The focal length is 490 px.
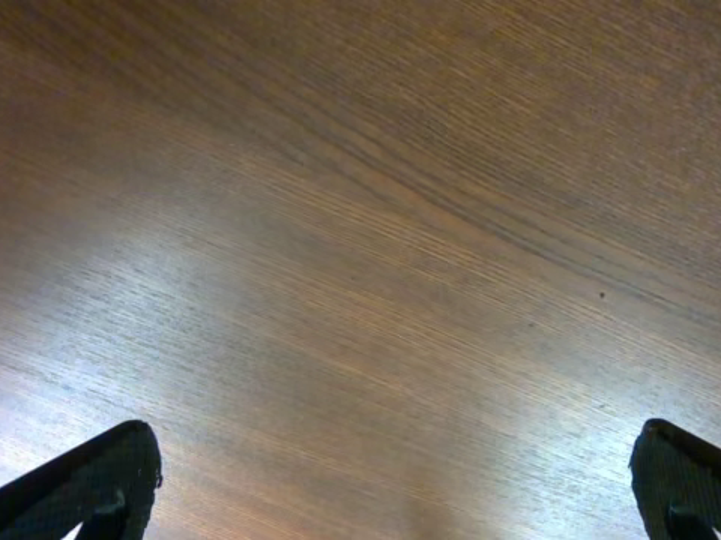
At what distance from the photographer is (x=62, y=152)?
0.855 feet

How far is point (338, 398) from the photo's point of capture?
290 millimetres

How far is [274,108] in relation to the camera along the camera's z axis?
23.3 centimetres

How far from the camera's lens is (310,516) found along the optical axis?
333 mm

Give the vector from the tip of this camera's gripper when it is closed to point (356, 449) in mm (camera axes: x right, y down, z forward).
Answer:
(-9, 77, 208)

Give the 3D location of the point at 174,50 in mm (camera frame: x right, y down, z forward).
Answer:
(-85, -101, 231)

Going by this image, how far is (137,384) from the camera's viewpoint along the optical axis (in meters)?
0.312

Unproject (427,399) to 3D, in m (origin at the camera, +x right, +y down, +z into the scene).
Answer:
(0.039, 0.075, 0.280)

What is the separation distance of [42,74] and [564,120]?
0.248 meters

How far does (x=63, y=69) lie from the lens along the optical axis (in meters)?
0.244

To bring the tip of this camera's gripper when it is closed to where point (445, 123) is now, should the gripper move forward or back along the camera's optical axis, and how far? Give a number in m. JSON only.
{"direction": "forward", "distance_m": 0.126}

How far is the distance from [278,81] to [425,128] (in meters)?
0.071

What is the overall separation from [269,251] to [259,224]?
1.5cm

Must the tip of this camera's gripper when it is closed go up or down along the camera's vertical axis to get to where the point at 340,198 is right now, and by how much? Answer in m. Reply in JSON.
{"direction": "up", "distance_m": 0.069}

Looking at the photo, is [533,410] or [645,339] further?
[533,410]

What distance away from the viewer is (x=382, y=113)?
225 mm

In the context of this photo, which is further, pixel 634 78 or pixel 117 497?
pixel 634 78

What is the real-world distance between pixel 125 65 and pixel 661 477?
0.862 feet

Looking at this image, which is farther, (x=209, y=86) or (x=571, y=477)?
(x=571, y=477)

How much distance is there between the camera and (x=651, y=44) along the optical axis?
0.637 ft

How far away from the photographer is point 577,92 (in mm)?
206

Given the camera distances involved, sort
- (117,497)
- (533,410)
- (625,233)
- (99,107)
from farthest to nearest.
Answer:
(533,410) → (99,107) → (625,233) → (117,497)

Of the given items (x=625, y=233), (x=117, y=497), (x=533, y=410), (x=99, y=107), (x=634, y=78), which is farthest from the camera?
(x=533, y=410)

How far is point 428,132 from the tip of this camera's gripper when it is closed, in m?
0.164

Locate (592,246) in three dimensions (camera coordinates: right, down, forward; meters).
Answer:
(0.114, -0.011, 0.230)

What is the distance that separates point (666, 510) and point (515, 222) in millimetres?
167

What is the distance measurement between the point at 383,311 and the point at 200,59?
0.151 m
